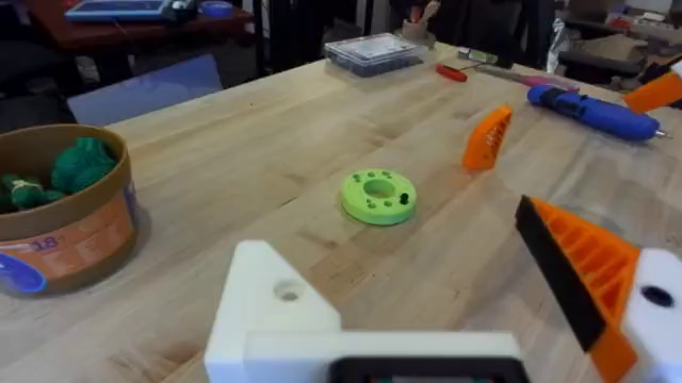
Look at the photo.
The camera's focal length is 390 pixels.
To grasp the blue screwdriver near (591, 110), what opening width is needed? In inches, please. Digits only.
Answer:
1.9
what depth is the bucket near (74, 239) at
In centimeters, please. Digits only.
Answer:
30.8
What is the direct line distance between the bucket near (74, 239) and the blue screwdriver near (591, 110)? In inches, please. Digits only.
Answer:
29.5
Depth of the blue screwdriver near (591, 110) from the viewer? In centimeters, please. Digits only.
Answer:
65.5
